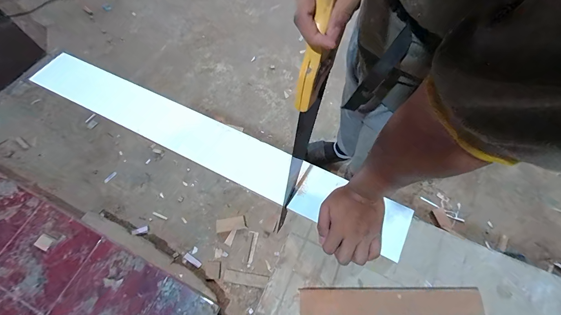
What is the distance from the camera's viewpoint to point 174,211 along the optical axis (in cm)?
118.4

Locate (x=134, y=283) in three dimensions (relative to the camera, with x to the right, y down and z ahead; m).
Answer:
(-0.530, 0.457, 0.962)

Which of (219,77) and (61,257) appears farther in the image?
(219,77)

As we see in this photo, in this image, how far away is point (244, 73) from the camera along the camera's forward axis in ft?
4.806

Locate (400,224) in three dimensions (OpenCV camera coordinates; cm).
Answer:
(20.7, 11.5, 45.6)

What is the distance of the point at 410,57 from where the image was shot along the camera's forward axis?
39.0 cm

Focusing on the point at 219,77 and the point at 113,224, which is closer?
the point at 113,224

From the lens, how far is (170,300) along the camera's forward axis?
950 millimetres

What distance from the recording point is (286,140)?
4.307 feet

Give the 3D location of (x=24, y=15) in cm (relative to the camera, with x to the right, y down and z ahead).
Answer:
(-158.5, -88.3, 164.3)

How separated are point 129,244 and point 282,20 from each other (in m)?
1.433

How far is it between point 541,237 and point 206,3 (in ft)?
7.019

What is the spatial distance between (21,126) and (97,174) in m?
0.529

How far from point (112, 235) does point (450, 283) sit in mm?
1140

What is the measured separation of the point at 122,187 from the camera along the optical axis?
3.985ft

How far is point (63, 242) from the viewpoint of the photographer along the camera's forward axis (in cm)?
102.2

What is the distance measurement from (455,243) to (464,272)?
4.6 cm

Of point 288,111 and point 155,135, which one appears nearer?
point 155,135

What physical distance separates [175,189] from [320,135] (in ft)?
2.394

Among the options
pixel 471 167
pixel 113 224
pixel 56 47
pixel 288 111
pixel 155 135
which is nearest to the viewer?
pixel 471 167

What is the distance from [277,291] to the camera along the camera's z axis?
431 mm

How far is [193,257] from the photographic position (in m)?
1.095

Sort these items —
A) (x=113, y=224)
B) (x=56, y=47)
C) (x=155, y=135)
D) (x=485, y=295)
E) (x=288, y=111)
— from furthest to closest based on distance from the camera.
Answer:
(x=56, y=47), (x=288, y=111), (x=113, y=224), (x=155, y=135), (x=485, y=295)
